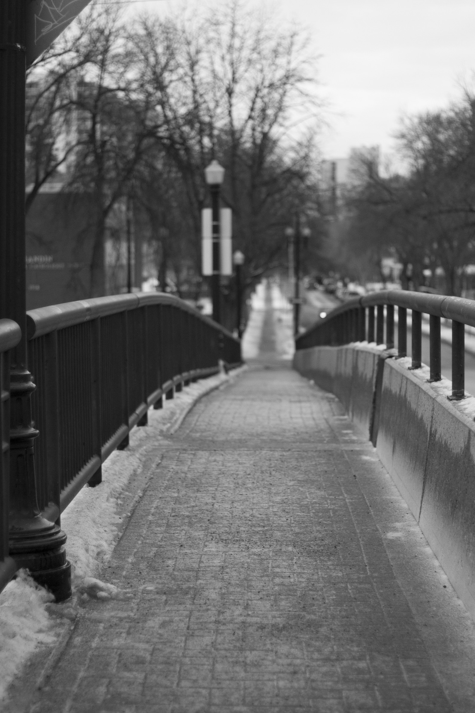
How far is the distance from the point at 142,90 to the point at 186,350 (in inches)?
704

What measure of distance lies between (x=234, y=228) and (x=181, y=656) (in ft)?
141

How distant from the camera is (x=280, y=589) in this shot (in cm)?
430

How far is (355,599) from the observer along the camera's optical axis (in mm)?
4168

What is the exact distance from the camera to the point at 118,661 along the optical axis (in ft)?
11.6

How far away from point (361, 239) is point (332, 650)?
59.9m

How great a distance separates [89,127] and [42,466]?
88.6 ft

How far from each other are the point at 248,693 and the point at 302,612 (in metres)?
0.77

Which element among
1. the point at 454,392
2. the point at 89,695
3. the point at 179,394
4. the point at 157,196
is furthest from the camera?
the point at 157,196

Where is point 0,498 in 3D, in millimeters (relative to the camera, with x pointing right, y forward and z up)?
(-901, 3722, -537)

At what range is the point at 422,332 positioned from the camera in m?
6.45

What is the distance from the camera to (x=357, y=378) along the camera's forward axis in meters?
9.62

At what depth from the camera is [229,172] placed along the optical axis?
42996 mm

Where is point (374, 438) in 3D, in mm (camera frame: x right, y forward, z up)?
(1078, 7711, -647)

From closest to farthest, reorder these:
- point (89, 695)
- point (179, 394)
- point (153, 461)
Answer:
1. point (89, 695)
2. point (153, 461)
3. point (179, 394)

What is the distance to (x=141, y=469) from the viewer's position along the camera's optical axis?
672 cm

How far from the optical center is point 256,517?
17.9 ft

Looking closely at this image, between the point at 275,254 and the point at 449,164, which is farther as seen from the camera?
the point at 275,254

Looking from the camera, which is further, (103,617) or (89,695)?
(103,617)

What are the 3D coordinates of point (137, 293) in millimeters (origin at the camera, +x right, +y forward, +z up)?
(-808, 7953, 509)

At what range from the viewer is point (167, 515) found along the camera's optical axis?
5.51 metres

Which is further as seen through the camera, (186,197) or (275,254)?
(275,254)

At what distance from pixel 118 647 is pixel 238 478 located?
9.53ft
